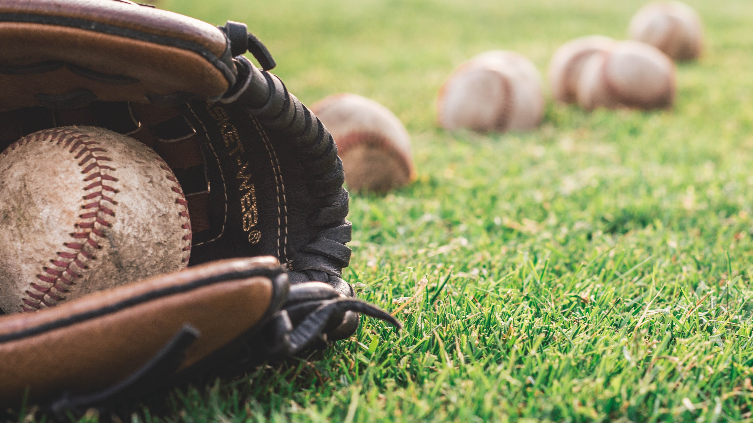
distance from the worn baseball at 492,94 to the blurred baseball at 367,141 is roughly 24 centimeters
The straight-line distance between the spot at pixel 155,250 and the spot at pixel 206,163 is 5 centimeters.
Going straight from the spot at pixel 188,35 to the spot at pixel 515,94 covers 48 centimeters.
